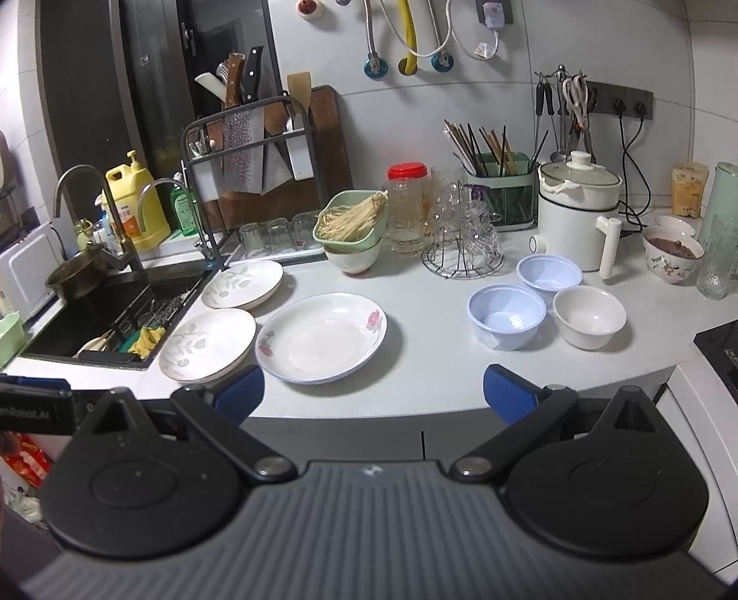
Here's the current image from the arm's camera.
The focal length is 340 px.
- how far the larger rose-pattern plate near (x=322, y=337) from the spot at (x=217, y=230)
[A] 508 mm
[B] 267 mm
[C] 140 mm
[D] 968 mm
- A
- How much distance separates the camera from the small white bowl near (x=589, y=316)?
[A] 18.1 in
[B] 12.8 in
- A
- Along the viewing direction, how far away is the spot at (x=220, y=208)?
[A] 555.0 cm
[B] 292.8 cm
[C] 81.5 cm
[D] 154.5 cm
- C
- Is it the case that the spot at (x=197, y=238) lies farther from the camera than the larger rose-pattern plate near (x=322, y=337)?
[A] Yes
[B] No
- A
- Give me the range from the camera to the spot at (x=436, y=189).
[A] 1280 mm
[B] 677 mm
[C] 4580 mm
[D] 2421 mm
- B
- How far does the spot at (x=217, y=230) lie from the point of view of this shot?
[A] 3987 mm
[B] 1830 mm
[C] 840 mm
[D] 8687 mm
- C
